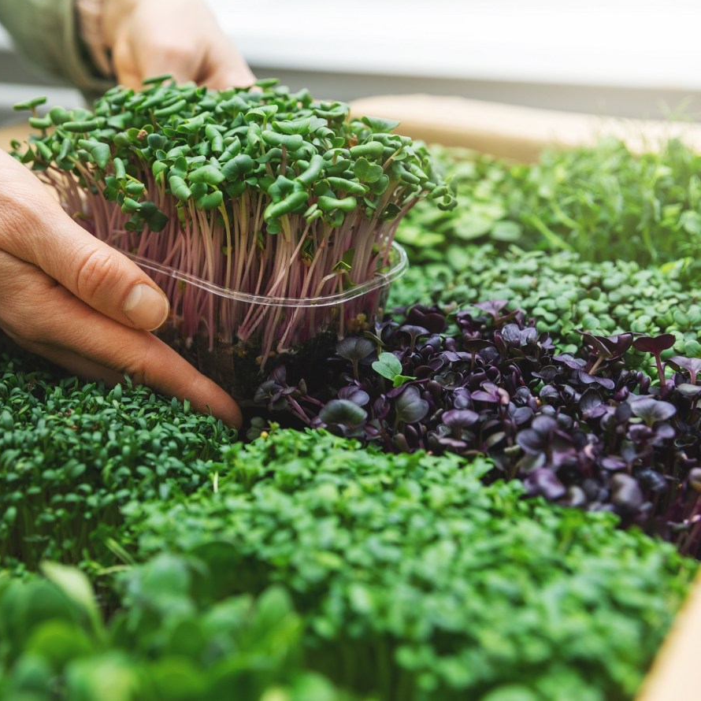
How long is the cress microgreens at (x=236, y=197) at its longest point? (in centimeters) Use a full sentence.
In the real world, the longest dimension of the cress microgreens at (x=236, y=197) is about 14.9 centimeters.
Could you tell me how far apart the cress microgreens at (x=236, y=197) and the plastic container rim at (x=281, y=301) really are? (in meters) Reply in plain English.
Straight-line distance, the cress microgreens at (x=236, y=197) to the plastic container rim at (x=281, y=301): 0.038 meters.
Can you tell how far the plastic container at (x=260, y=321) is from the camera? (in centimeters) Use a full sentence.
Along the camera's viewing axis, the plastic container at (x=260, y=321) is 35.2 centimeters out.
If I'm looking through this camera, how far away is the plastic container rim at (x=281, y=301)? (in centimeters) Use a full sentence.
The camera is separated from the plastic container rim at (x=281, y=301) by 34.5 centimeters.
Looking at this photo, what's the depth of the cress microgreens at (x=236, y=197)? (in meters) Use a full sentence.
In this image, the depth of the cress microgreens at (x=236, y=197) is roughly 0.330 meters.
